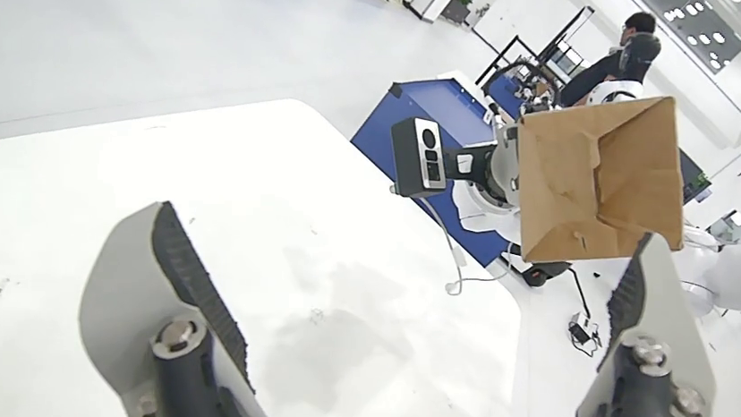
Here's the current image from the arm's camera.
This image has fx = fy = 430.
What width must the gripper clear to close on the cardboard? 81 millimeters.
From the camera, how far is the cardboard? 227 millimeters.
